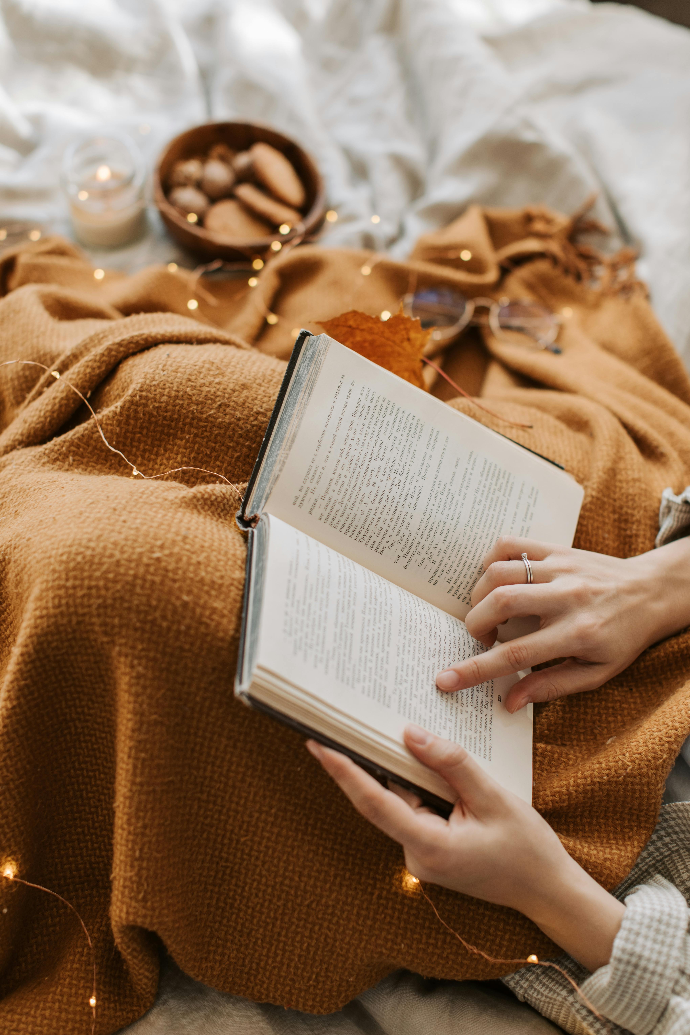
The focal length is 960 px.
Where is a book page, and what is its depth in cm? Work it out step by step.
Pixel: (414, 483)
Endpoints: (296, 437), (569, 542)
Span in the image = √((569 − 296)² + (542 − 437)²) = 292 px
Actual span ≈ 17.3 cm
Distance from the camera = focal length × actual span ÷ span in the image = 960 × 17.3 ÷ 292 = 56.9 cm
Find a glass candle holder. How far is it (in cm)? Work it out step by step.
Pixel: (106, 189)
Endpoints: (100, 136), (110, 247)
Span in the image = √((110 − 100)² + (247 − 136)²) = 111 px
Actual span ≈ 9.6 cm
Distance from the camera = focal length × actual span ÷ span in the image = 960 × 9.6 ÷ 111 = 83.0 cm
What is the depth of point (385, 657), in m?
0.513
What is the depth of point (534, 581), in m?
0.558
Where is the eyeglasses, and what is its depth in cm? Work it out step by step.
Pixel: (467, 315)
Endpoints: (402, 304), (558, 329)
Span in the image = √((558 − 402)² + (329 − 304)²) = 158 px
Actual span ≈ 13.3 cm
Distance from the camera = focal length × actual span ÷ span in the image = 960 × 13.3 ÷ 158 = 80.8 cm
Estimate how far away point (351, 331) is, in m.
0.614
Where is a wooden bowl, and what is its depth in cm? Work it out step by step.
Pixel: (238, 143)
Endpoints: (153, 184), (323, 190)
Span in the image = √((323 − 153)² + (190 − 184)²) = 170 px
Actual span ≈ 14.9 cm
Distance from the camera = focal length × actual span ÷ span in the image = 960 × 14.9 ÷ 170 = 84.1 cm
